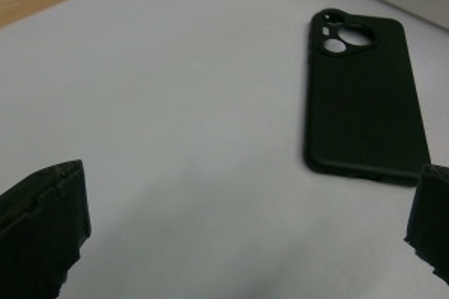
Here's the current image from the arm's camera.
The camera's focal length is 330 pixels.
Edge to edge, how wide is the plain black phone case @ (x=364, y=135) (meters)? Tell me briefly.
The estimated width of the plain black phone case @ (x=364, y=135) is 0.077 m.
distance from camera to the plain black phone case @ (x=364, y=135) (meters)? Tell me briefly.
Looking through the camera, the plain black phone case @ (x=364, y=135) is about 0.212 m away.
